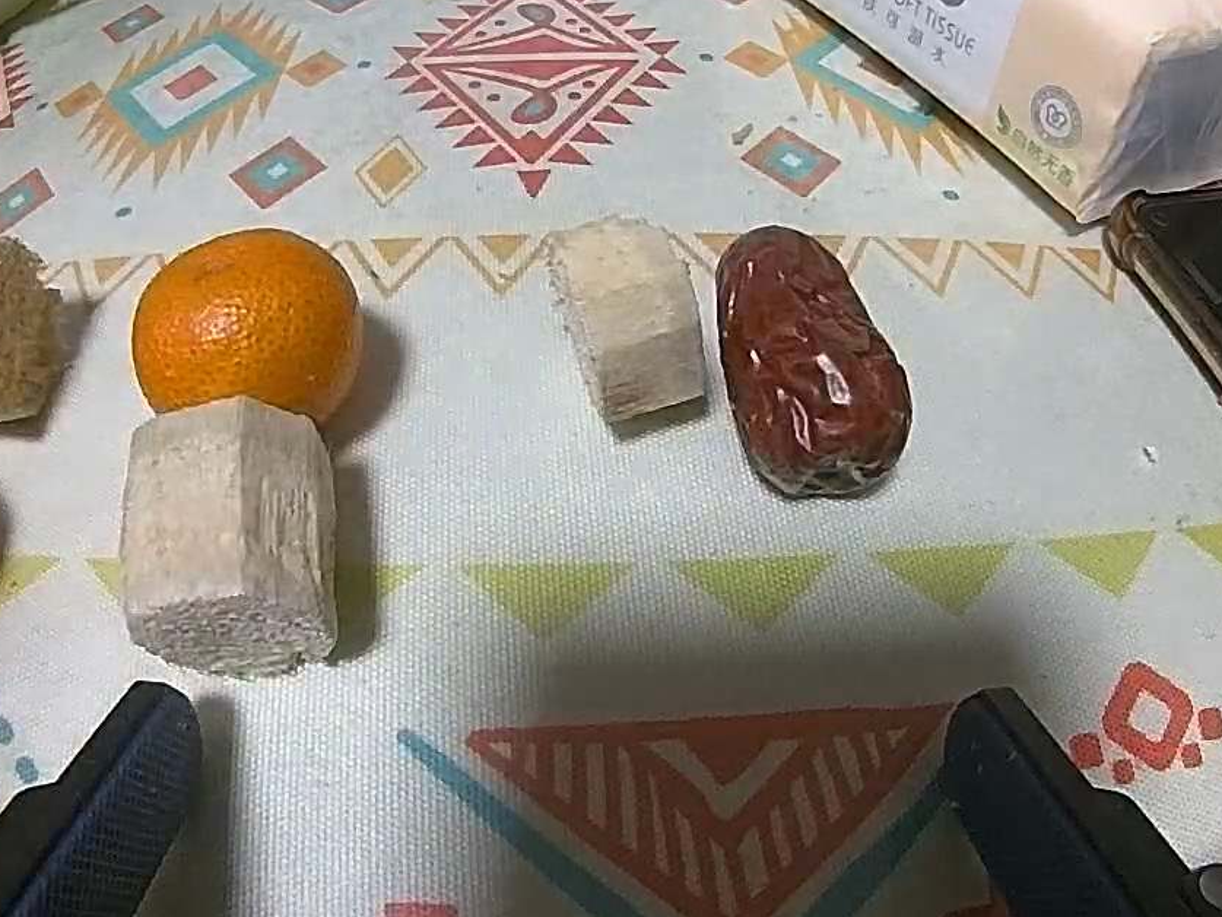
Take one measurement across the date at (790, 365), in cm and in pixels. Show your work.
Actual size ~ 2.4 cm
Edges: (726, 383), (885, 340)
Size in the image = sqrt((885 - 726)**2 + (383 - 340)**2) = 165 px
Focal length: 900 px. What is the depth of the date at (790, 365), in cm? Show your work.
Depth = focal length * actual size / size in the image = 900 * 2.4 / 165 = 13.1 cm
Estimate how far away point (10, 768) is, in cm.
10.8
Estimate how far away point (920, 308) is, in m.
0.161
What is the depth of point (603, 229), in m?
0.130
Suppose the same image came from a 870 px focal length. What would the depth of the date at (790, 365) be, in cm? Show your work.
Depth = focal length * actual size / size in the image = 870 * 2.4 / 165 = 12.7 cm
